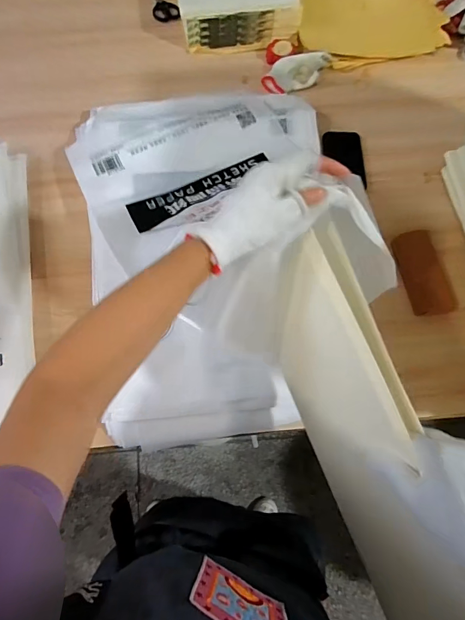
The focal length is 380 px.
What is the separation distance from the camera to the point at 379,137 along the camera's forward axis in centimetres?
85.3

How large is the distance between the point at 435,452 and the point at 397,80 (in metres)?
0.870

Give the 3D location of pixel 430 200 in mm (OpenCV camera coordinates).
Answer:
(399, -217, 815)

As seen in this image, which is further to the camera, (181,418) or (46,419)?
(181,418)

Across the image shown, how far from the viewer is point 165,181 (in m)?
0.719

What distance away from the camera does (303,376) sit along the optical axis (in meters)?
0.465

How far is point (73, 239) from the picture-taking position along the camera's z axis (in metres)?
0.726

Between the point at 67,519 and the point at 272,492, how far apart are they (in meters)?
0.713

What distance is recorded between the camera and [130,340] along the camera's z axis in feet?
1.148

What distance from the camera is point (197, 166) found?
0.738 metres

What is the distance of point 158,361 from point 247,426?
17.7cm

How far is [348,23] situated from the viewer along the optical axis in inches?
37.77

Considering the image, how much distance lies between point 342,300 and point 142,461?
113.2 cm

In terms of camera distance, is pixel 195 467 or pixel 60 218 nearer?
pixel 60 218

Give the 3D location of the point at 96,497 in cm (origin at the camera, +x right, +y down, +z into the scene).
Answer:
(-47.7, 65.6, 124.6)

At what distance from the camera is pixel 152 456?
129.7 cm

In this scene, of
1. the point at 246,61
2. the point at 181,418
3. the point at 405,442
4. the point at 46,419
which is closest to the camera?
the point at 46,419

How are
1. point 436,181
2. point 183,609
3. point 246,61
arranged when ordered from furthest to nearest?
point 246,61
point 436,181
point 183,609

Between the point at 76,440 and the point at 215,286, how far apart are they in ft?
0.795

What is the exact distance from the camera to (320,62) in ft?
2.889

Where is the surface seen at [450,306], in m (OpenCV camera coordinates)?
(0.367, -0.002, 0.669)

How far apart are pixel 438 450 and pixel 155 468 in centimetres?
113.3

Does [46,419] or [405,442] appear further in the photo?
[405,442]
